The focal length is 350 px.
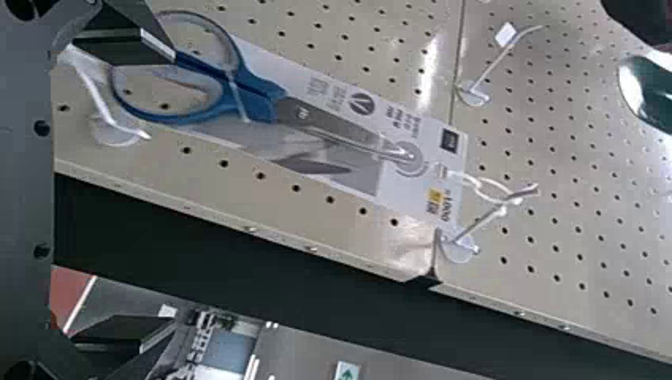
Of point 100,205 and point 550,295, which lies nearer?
point 100,205

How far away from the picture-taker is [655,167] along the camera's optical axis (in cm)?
42.2

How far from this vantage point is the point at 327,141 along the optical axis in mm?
199

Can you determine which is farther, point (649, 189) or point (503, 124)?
point (649, 189)

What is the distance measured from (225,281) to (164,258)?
1.93 inches

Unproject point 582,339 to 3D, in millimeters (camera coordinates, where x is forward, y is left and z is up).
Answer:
(340, -240, -151)

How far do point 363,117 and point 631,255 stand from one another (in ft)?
1.13

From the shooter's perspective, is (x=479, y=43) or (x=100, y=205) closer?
(x=100, y=205)

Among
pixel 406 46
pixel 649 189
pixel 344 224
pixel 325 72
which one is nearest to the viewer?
pixel 344 224

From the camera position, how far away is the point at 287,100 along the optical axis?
200 mm

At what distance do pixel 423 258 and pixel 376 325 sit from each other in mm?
70

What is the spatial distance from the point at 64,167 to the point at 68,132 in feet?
0.08

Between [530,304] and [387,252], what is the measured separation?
5.53 inches

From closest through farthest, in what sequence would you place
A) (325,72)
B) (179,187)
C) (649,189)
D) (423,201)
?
(423,201) < (179,187) < (325,72) < (649,189)

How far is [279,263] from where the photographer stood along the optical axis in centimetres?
28.5

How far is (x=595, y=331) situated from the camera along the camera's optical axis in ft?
1.02

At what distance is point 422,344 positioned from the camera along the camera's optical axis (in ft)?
0.98

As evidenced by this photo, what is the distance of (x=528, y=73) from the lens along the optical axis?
416 millimetres

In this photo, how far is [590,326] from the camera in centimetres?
31.2

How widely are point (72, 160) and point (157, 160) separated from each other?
5.4 centimetres

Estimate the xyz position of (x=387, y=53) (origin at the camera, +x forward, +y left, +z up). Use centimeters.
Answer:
(35.7, -4.8, 14.1)

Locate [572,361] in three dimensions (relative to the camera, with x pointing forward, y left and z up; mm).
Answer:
(334, -227, -170)

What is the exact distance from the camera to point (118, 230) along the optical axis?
0.26 m
